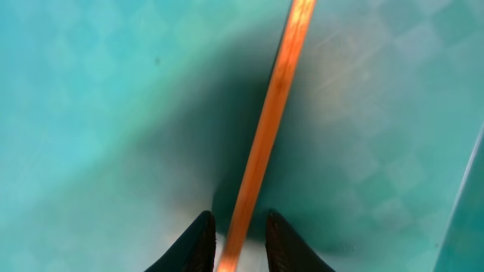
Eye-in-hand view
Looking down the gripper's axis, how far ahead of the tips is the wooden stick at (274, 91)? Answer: 16 mm in the pointing direction.
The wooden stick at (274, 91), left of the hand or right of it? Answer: Right, judging by the image.
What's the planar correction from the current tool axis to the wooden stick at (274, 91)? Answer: You'd move 13 mm right and 49 mm up.
